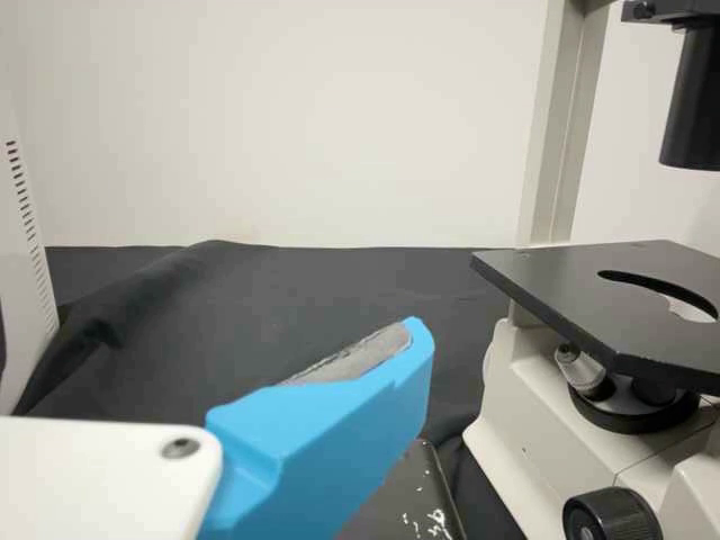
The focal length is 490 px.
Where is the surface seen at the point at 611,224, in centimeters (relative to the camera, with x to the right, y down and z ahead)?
(51.8, -9.2, 102.1)

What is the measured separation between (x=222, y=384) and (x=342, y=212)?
21.96 inches

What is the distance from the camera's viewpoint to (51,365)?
2.091ft

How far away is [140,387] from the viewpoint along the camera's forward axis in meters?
0.610

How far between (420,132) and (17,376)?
0.797 metres

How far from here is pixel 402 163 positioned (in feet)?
3.420

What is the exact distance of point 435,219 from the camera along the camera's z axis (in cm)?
108.2

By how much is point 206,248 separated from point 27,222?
0.458 meters

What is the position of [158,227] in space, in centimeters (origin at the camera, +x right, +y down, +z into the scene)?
(-46.3, -9.4, 112.5)

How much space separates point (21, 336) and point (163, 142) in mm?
587

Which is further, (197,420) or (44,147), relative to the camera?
(44,147)

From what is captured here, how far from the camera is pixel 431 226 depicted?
3.566 ft

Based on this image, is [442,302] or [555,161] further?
[442,302]

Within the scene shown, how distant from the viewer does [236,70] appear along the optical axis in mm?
998

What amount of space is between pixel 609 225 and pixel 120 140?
1045 millimetres

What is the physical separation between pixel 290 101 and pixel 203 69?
7.33 inches

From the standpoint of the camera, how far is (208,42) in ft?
3.227

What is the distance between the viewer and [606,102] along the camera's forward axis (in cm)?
94.7

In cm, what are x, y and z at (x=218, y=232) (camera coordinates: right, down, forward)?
(-32.5, -8.4, 112.2)

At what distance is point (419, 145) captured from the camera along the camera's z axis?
1.027 meters
